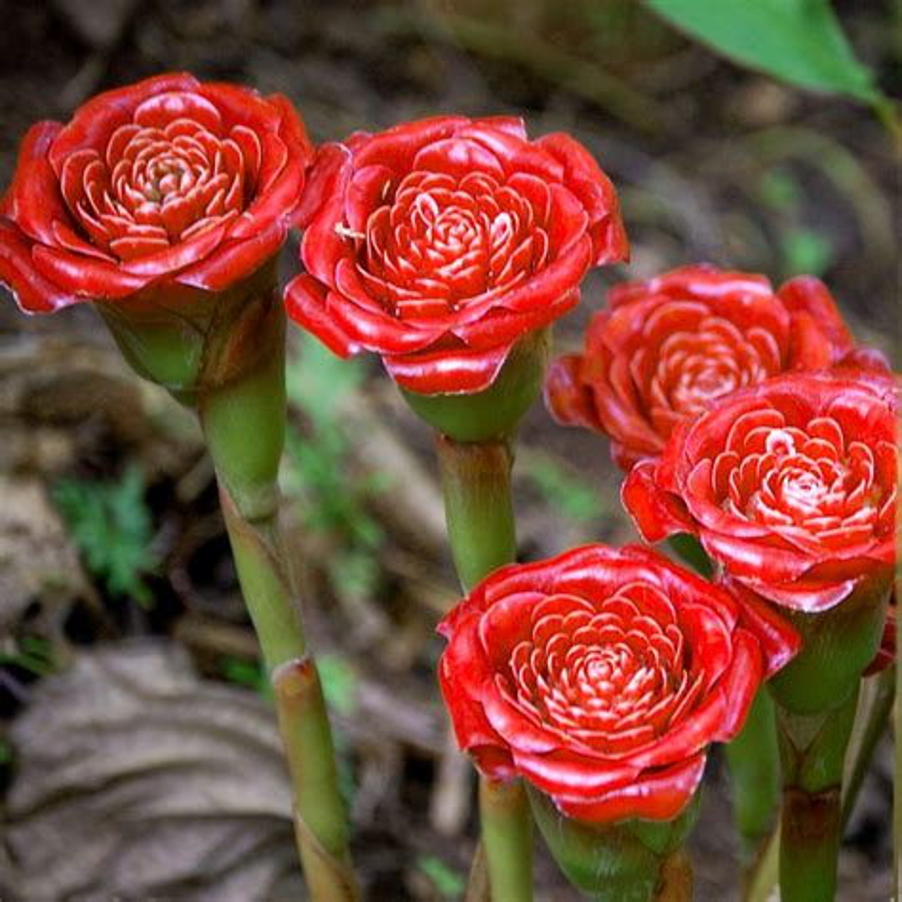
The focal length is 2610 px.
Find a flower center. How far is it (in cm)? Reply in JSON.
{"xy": [162, 179], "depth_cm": 63.6}
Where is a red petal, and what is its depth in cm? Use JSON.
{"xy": [642, 796], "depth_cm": 57.8}
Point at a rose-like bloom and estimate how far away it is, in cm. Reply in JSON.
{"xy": [604, 676], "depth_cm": 59.2}
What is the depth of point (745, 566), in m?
0.59
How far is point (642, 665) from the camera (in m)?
0.60
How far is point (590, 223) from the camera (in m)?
0.62
